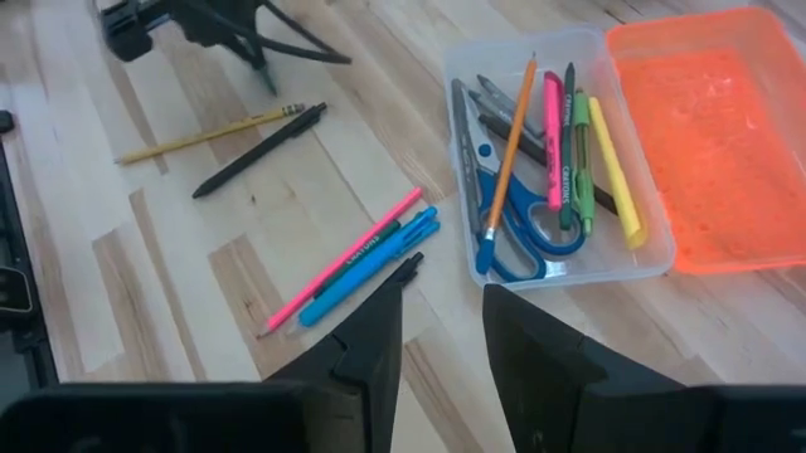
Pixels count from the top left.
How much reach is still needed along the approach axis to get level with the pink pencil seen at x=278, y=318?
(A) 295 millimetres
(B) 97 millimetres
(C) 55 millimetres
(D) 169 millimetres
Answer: D
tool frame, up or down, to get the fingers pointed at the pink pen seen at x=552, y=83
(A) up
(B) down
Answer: A
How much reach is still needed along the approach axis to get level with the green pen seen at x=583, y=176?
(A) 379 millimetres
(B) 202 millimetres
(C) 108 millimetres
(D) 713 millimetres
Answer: B
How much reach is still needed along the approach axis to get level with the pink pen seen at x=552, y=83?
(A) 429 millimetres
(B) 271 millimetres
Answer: B
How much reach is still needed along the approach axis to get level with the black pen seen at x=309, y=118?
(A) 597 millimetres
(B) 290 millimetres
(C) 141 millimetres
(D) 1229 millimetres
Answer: B
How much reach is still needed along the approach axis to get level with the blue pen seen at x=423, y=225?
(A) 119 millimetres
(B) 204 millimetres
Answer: B
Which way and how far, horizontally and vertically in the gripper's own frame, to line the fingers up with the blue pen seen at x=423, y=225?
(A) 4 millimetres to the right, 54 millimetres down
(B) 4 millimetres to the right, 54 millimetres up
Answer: A
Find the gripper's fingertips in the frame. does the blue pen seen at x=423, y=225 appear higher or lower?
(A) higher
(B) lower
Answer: A
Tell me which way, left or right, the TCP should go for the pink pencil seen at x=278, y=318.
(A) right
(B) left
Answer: B
